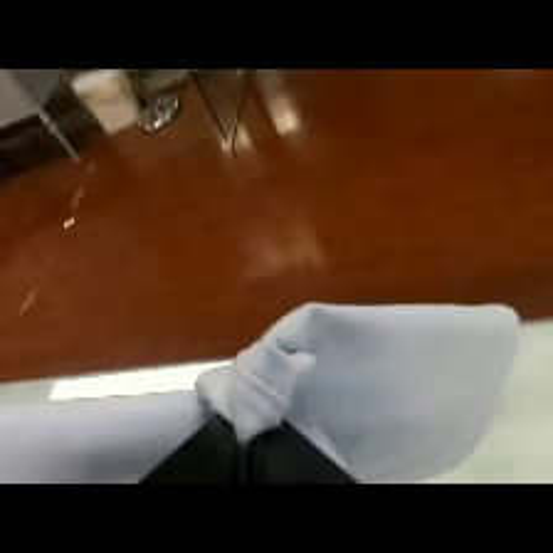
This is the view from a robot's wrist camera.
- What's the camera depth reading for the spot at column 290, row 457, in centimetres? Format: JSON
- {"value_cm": 14.7}
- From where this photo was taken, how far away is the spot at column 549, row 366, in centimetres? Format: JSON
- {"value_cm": 51.4}
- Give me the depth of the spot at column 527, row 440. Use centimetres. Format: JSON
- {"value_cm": 49.4}
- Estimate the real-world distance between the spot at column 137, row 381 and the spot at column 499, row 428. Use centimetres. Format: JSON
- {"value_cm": 43.9}
